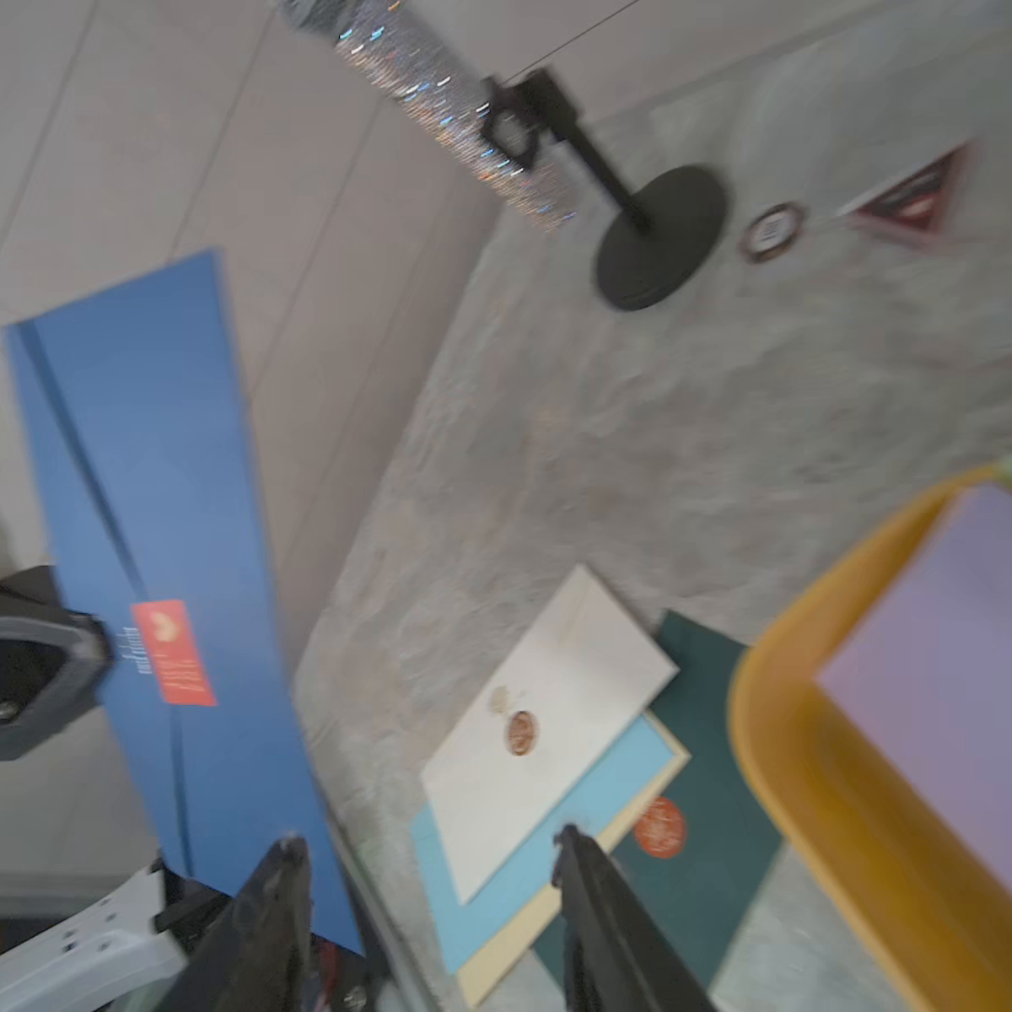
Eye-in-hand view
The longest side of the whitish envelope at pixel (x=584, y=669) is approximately 22.6 centimeters.
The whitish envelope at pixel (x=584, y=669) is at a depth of 40.5 centimeters.
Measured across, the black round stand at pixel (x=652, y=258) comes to 7.4 centimeters.
